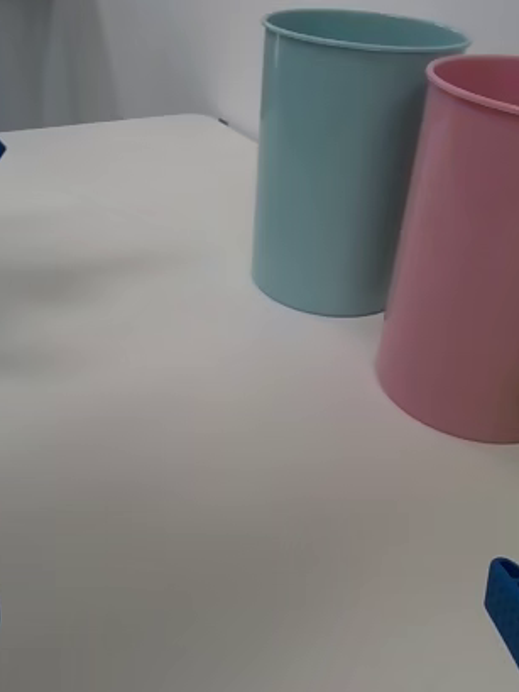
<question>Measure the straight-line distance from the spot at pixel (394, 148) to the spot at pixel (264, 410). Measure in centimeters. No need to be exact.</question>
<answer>~22cm.</answer>
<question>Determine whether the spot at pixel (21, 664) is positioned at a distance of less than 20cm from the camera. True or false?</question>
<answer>False.</answer>
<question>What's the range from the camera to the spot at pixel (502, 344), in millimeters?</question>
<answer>~429mm.</answer>
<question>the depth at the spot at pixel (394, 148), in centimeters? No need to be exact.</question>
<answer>~52cm.</answer>
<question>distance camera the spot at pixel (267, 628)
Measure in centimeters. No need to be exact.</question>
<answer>~33cm.</answer>
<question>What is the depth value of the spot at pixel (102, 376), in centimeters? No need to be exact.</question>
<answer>~50cm.</answer>
